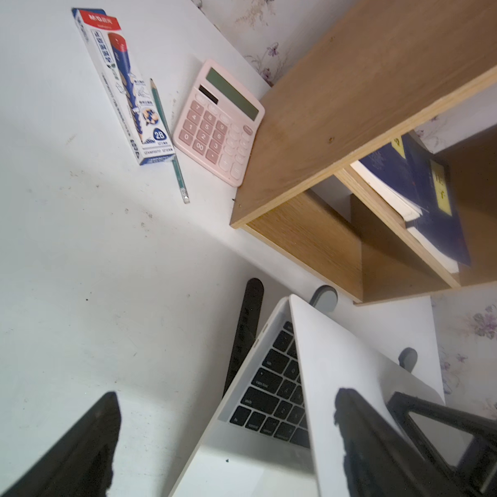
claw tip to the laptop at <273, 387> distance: 0.191 m
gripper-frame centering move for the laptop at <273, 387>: right: 0.039 m, down: 0.146 m
